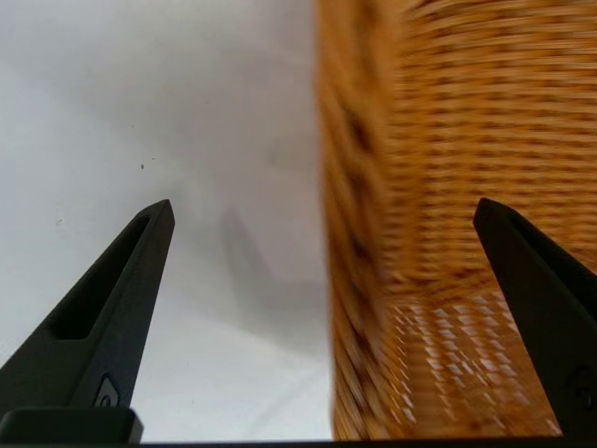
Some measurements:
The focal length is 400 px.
Relative to the camera, the spot at pixel (550,268) sits at a depth of 3.6 inches.
The spot at pixel (269,274) lies at roughly 7.4 inches from the camera.
The distance from the camera to the spot at pixel (564,123) is 6.8 inches.
The spot at pixel (556,188) and the spot at pixel (564,123) are 1.2 inches apart.
Along the camera's viewing axis, the spot at pixel (517,258) is 4.0 inches out.
In the depth comparison of the spot at pixel (556,188) and the spot at pixel (104,224), the closer one is the spot at pixel (104,224).
